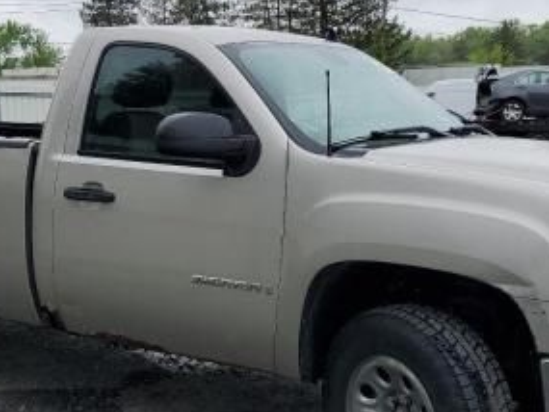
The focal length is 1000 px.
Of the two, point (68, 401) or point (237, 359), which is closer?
point (237, 359)

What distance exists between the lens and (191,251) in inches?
168

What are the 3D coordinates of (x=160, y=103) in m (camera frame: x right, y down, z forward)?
(-0.52, -0.46, 4.58)

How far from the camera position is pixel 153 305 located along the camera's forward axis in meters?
4.44

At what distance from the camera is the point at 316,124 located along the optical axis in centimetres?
428

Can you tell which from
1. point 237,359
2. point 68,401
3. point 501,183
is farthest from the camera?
point 68,401

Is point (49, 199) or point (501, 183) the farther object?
point (49, 199)

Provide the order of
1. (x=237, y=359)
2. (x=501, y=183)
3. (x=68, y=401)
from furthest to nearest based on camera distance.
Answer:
1. (x=68, y=401)
2. (x=237, y=359)
3. (x=501, y=183)

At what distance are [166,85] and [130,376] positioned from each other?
199cm

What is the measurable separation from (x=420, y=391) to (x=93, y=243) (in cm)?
173

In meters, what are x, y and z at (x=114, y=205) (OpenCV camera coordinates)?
(-0.72, 0.00, 4.49)

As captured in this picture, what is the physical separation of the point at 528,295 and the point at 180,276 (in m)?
1.56

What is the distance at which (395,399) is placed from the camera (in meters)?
3.79

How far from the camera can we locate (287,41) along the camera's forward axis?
16.1 feet

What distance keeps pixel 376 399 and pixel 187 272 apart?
100 centimetres

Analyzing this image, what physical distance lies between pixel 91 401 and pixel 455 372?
2.48m

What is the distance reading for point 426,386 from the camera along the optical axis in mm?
3598

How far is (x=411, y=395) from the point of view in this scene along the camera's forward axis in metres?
3.72

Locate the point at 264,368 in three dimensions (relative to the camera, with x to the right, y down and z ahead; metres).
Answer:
(-0.04, 0.69, 4.18)

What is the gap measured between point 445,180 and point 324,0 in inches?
2193

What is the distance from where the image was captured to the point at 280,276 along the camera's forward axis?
4027 millimetres

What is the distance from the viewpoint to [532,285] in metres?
3.41
